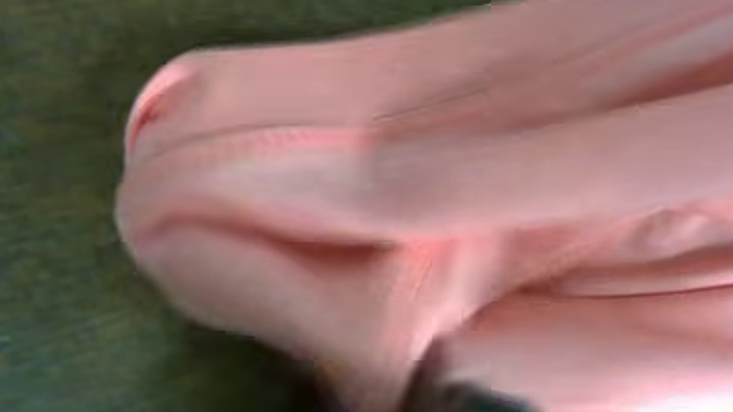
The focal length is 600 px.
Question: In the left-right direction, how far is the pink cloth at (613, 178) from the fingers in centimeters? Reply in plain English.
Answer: About 4.6 centimeters right.

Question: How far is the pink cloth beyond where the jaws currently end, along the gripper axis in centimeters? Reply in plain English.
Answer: About 2.9 centimeters along the axis.

